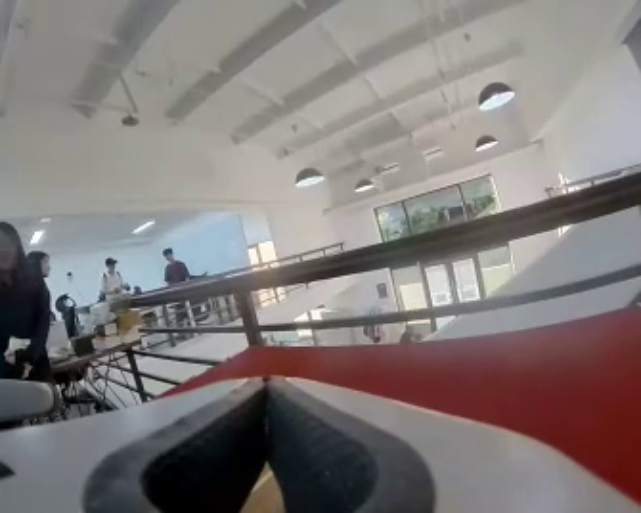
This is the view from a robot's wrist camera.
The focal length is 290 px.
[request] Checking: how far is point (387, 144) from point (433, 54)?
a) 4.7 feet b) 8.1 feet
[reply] b) 8.1 feet
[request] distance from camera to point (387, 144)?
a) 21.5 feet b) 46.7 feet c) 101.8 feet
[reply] a) 21.5 feet
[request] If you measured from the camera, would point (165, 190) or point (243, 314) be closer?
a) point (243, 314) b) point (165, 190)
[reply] a) point (243, 314)
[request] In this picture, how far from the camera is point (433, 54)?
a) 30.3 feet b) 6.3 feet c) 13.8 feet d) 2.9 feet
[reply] c) 13.8 feet
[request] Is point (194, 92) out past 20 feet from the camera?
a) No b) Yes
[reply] a) No
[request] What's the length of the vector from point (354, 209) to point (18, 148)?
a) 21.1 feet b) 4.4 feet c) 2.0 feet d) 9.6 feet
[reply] a) 21.1 feet
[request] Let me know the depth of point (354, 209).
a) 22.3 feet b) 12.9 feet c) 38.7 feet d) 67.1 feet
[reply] a) 22.3 feet
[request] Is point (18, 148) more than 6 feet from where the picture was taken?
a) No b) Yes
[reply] b) Yes
